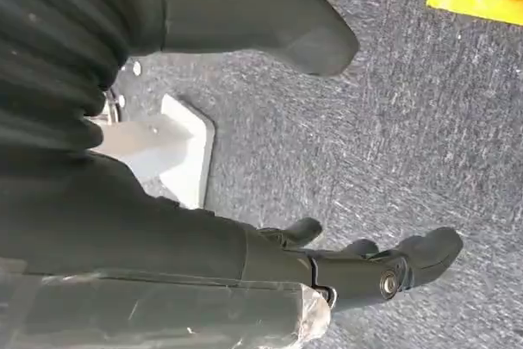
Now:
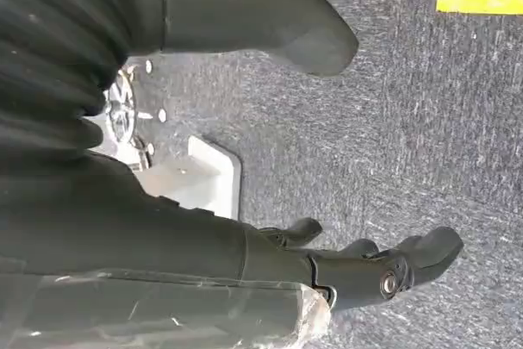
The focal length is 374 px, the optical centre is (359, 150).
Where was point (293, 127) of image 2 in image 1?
[271, 100]
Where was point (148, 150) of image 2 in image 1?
[119, 102]
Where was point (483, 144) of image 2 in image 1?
[454, 142]
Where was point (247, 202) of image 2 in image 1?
[218, 168]
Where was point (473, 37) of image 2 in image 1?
[458, 37]
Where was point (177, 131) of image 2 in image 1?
[152, 87]
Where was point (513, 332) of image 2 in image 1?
[458, 318]
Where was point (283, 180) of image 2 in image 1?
[256, 151]
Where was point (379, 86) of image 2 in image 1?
[361, 71]
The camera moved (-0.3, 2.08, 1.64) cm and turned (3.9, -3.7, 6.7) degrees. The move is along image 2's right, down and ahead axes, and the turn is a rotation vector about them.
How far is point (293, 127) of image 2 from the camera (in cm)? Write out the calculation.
Match in image 1: (271, 100)
Lens distortion: small
With the camera's turn undone = (271, 100) rotated by (-3.9, 3.7, -6.7) degrees = (293, 135)
Shift in y = 135 - 127 = 8 px, too small to triangulate
Depth by eye ≈ 103.4 cm
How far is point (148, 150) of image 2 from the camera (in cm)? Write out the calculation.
Match in image 1: (119, 102)
Lens distortion: small
With the camera's turn undone = (119, 102) rotated by (-3.9, 3.7, -6.7) degrees = (150, 155)
Shift in y = 155 - 150 = 5 px, too small to triangulate
Depth by eye ≈ 162.9 cm
